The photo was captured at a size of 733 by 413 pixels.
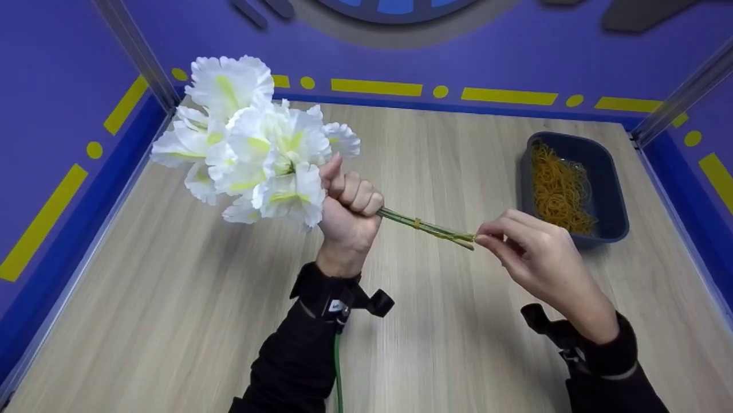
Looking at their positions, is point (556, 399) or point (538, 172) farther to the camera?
point (538, 172)

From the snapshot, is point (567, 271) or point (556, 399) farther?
point (556, 399)

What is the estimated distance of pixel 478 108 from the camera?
752 millimetres

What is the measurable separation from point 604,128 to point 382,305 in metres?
0.738

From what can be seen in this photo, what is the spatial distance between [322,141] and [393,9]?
1.317 feet

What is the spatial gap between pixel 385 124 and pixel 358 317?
0.452 meters

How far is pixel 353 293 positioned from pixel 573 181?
558mm

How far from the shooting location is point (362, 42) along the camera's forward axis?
64.2 centimetres

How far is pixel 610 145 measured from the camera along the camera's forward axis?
71.0 centimetres

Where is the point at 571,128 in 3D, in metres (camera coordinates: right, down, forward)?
(0.513, -0.178, 0.743)

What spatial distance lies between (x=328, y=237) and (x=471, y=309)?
314mm

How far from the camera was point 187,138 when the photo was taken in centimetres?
34.2

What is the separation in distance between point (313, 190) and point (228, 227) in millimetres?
354

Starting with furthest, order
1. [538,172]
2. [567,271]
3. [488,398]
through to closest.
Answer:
1. [538,172]
2. [488,398]
3. [567,271]

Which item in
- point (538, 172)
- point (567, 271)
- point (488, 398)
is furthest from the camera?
point (538, 172)

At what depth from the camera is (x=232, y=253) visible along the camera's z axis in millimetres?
560

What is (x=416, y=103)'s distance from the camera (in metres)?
0.750

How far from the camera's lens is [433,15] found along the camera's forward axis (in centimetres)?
58.2

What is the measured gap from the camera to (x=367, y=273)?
0.547m

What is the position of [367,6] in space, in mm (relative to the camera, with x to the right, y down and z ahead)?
(9, -373, 580)

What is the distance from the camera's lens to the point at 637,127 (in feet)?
2.469

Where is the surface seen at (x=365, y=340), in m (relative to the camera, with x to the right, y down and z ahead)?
(0.005, 0.225, 0.488)
